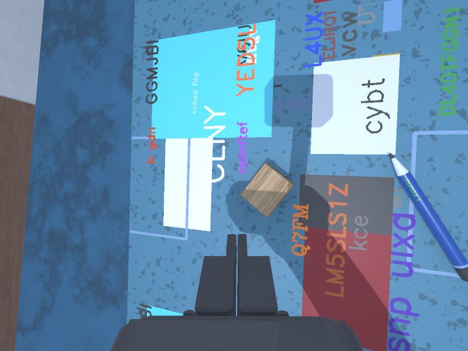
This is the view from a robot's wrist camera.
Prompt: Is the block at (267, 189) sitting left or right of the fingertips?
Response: Right.

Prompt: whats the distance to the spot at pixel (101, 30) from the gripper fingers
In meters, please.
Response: Approximately 0.348 m.

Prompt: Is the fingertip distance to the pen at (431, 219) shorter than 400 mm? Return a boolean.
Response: True

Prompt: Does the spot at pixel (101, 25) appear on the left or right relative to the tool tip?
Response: Left.

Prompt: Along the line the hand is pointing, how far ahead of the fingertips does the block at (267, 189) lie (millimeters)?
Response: Approximately 76 mm.

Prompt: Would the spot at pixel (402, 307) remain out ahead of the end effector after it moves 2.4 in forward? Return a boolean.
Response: False

